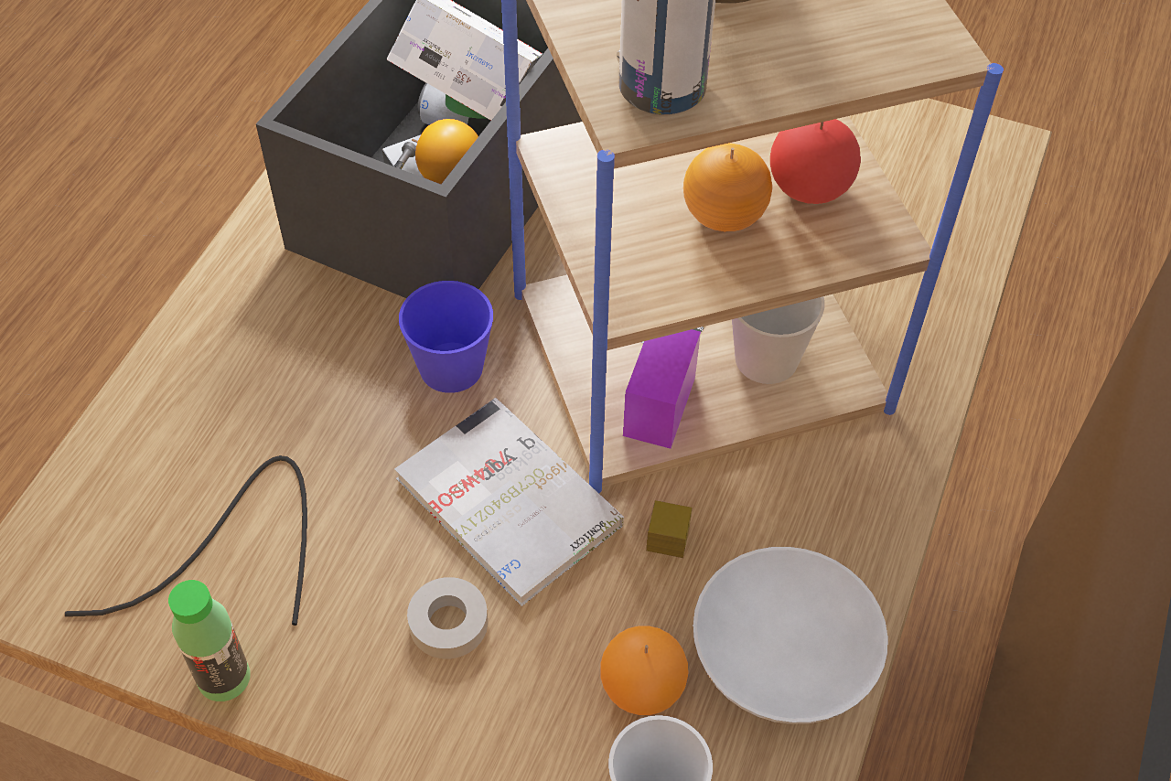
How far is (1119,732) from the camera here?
3.560ft

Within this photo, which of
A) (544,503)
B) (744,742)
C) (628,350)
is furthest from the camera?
(628,350)

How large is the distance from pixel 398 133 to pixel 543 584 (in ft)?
1.87

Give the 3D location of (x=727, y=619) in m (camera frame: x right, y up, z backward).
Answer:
(0.118, -0.191, -1.204)

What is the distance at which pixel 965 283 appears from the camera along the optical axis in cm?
144.0

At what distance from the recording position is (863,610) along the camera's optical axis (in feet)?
3.90

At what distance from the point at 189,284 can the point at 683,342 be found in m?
0.50

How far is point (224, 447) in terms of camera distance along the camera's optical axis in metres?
1.31

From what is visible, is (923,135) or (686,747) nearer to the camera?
(686,747)

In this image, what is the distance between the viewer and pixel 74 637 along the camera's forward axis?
120.1 centimetres

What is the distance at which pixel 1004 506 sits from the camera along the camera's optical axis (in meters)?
2.21

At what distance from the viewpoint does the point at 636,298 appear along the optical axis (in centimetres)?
114.7

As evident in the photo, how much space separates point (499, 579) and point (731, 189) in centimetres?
38.3

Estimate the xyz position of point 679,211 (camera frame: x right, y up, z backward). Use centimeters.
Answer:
(7.8, 14.9, -120.3)

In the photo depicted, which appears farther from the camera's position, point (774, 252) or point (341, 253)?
point (341, 253)

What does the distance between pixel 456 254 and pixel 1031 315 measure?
1397 millimetres

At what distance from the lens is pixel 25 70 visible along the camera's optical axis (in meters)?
2.77
